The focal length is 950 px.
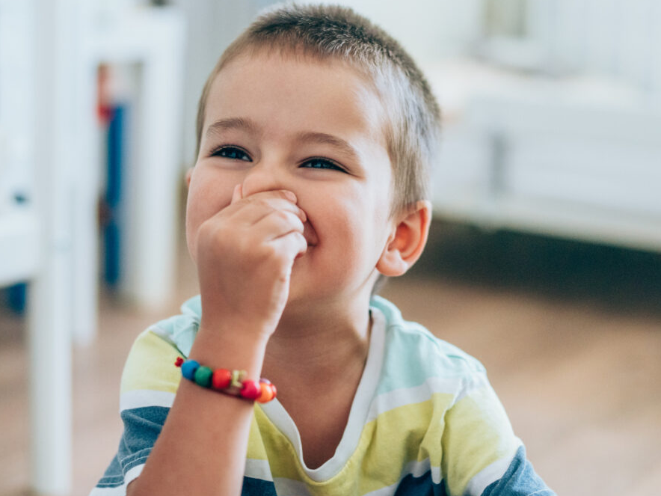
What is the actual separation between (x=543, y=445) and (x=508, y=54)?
152cm

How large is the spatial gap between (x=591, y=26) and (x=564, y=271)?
0.93 metres

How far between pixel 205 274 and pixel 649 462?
99 cm

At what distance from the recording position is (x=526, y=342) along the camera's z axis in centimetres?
177

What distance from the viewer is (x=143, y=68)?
1.76 meters

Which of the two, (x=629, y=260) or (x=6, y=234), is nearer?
(x=6, y=234)

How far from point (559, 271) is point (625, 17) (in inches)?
37.0

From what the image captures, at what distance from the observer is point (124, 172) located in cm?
189

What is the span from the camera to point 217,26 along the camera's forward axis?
113 inches

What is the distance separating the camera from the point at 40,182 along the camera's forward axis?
1098 mm

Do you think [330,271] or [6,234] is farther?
[6,234]

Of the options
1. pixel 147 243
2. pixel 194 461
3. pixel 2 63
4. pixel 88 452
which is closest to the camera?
pixel 194 461

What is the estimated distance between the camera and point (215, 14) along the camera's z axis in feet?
9.36

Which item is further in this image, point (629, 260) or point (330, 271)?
point (629, 260)

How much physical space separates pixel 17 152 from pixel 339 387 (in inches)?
27.4

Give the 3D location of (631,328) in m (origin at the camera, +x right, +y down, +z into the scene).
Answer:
(0.59, 0.16, 1.87)

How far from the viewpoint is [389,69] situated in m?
0.68

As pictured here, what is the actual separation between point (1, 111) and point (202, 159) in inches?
41.2

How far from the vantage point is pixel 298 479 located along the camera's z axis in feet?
2.19

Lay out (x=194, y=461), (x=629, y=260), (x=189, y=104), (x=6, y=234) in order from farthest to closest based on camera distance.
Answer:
(x=189, y=104), (x=629, y=260), (x=6, y=234), (x=194, y=461)

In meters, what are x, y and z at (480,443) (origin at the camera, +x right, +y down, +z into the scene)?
(0.10, 0.13, 0.64)

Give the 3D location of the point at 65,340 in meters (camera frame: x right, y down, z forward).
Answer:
(-0.32, 0.11, 1.13)

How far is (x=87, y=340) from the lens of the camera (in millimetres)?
1688
